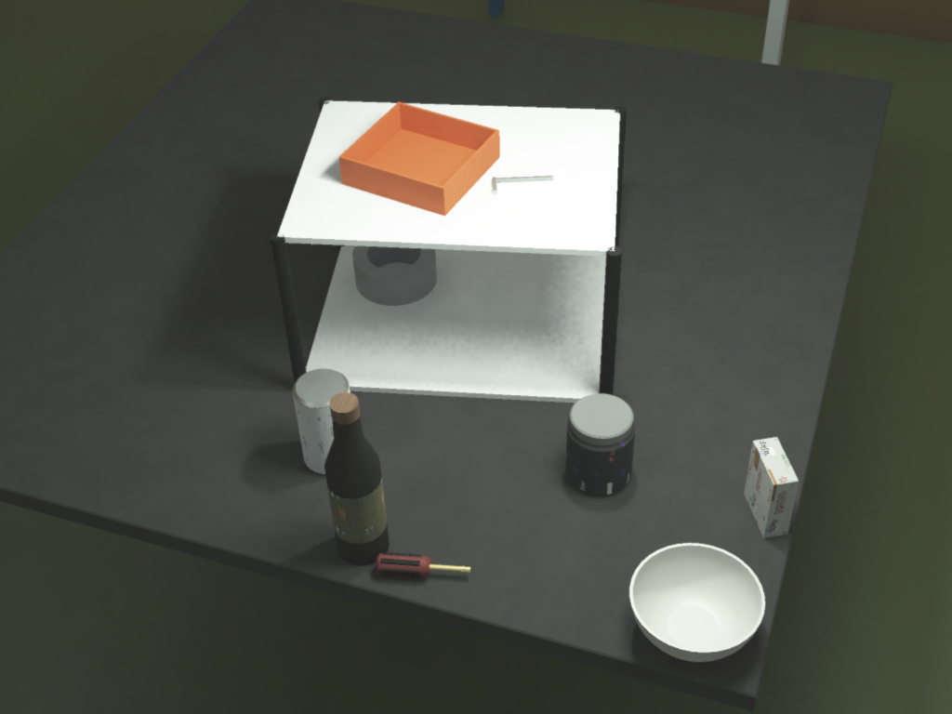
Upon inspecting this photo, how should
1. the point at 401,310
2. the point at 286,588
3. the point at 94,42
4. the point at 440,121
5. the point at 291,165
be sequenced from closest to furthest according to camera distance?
the point at 440,121, the point at 401,310, the point at 291,165, the point at 286,588, the point at 94,42

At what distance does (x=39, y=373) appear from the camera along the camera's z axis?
171.5 centimetres

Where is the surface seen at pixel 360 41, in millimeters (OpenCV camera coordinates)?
(-210, -572, 2343)

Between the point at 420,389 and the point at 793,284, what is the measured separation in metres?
0.555

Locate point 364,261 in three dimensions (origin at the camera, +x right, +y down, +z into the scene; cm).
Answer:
(-15.3, -13.1, 178.0)

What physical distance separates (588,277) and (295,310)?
450mm

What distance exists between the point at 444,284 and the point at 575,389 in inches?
10.82

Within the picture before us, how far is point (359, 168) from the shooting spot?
5.099 ft

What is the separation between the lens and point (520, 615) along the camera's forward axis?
1.408 m

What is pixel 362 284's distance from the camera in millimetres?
1784

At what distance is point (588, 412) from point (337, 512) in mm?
312

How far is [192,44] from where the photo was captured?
144.50 inches

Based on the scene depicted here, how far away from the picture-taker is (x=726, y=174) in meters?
2.007

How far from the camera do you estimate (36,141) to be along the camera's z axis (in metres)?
3.320

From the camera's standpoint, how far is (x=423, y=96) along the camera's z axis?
7.214 feet

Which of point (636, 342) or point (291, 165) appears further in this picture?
point (291, 165)

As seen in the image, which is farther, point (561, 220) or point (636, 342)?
point (636, 342)
